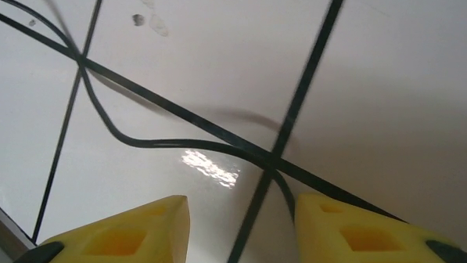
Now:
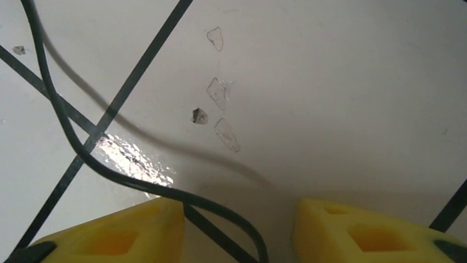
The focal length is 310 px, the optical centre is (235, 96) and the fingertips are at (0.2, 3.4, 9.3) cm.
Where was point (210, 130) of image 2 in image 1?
[147, 27]
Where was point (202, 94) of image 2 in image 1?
[138, 2]
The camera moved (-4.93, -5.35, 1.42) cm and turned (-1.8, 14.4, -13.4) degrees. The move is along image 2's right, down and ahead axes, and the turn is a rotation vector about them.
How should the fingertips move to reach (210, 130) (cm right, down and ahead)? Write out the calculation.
Match in image 1: (147, 27)
Lens distortion: small
With the camera's turn undone = (147, 27) rotated by (1.8, -14.4, 13.4) degrees = (77, -22)
Parallax in y = -22 - 130 = -152 px
Pixels from centre = -22 - 96 = -118 px
Depth = (focal length * move down - pixels from centre * move ahead) / parallax = (310 * (-5.35) - (-118) * 1.42) / (-152) = (-1658.5 - (-167.56)) / (-152) = -1490.94 / (-152) = 9.8 cm
Right of the camera = (x - centre x) * depth / focal length = (210 - 235) * 9.8 / 310 = -0.8 cm
Down from the camera = (y - centre y) * depth / focal length = (130 - 96) * 9.8 / 310 = 1.1 cm
From the fingertips = (right, down, depth) - fingertips = (-0.8, 1.1, 9.8) - (0.2, 3.4, 9.3) = (-1.0, -2.3, 0.5) cm
Between the fingers? no
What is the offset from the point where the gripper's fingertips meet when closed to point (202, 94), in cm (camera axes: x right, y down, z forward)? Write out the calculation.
Match in image 1: (138, 2)
Lens distortion: small
With the camera's turn undone = (138, 2) rotated by (1.8, -14.4, 13.4) degrees = (72, -52)
Parallax in y = -52 - 94 = -146 px
Pixels from centre = -52 - 96 = -148 px
Depth = (focal length * move down - pixels from centre * move ahead) / parallax = (310 * (-5.35) - (-148) * 1.42) / (-146) = (-1658.5 - (-210.16)) / (-146) = -1448.34 / (-146) = 9.9 cm
Right of the camera = (x - centre x) * depth / focal length = (202 - 235) * 9.9 / 310 = -1.1 cm
Down from the camera = (y - centre y) * depth / focal length = (94 - 96) * 9.9 / 310 = -0.1 cm
From the fingertips = (right, down, depth) - fingertips = (-1.1, -0.1, 9.9) - (0.2, 3.4, 9.3) = (-1.3, -3.5, 0.6) cm
Between the fingers? no
